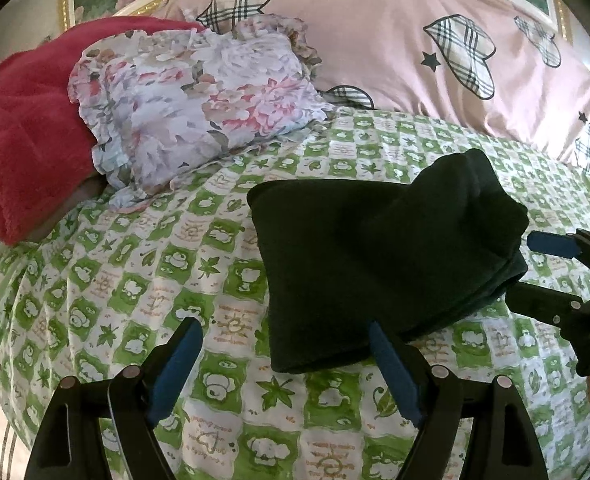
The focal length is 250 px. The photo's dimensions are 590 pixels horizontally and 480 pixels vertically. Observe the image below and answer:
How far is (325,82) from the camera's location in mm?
448

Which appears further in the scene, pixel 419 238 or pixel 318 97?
pixel 318 97

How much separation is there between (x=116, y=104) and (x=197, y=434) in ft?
1.283

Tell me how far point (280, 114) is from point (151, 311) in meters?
0.343

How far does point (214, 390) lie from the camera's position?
14.6 cm

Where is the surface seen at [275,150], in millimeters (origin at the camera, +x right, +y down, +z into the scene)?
(-29, -138, 371)

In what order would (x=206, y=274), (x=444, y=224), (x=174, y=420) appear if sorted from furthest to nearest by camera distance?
(x=206, y=274)
(x=444, y=224)
(x=174, y=420)

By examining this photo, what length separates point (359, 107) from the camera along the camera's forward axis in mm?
462

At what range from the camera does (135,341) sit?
0.544ft

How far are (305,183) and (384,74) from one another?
395 millimetres

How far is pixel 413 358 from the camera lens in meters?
0.078

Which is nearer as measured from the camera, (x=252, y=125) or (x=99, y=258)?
(x=99, y=258)

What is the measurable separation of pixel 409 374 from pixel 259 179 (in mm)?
296

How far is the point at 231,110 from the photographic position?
1.088 ft

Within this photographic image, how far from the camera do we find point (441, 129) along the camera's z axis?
1.308 ft

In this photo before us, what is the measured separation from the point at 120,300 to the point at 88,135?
0.772 ft

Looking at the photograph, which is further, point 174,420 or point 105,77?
point 105,77

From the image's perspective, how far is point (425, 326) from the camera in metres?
0.142

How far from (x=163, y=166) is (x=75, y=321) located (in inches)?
9.16

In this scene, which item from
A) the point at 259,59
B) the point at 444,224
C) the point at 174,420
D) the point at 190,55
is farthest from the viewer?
the point at 259,59

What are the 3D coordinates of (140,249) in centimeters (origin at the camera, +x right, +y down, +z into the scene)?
(-17.0, 0.9, 23.9)

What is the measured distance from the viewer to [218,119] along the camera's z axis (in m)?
0.323

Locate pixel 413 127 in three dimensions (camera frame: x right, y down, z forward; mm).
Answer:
(223, -213, 399)
